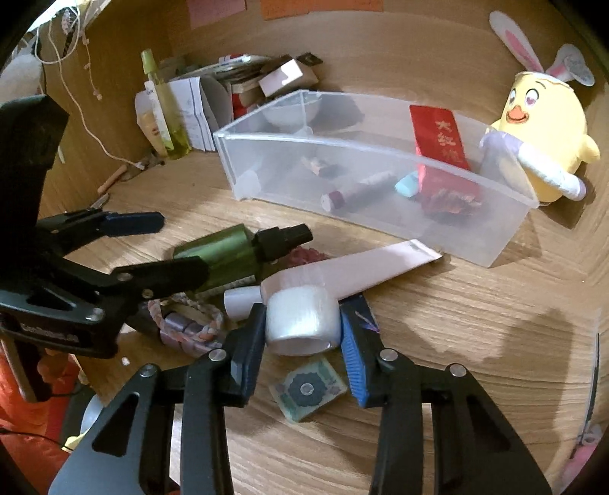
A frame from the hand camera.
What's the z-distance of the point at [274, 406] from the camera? 110 mm
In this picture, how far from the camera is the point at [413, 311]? 137 mm
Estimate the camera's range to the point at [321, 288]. 110 mm
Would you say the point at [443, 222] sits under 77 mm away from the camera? no
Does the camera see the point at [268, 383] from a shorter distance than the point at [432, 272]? yes
